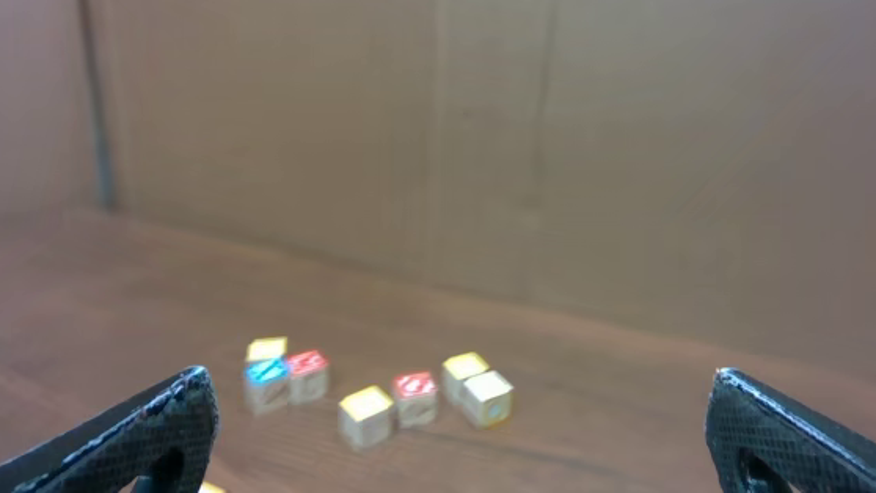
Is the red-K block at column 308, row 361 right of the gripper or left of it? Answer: left
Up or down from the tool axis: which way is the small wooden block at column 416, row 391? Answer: down
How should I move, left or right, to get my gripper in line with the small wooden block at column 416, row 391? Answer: left
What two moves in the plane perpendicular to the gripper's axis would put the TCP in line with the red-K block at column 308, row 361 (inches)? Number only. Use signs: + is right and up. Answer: [-5.4, -9.6]
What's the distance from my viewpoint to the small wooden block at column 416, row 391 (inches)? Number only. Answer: 16.7
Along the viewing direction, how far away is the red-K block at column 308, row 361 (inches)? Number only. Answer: 18.0
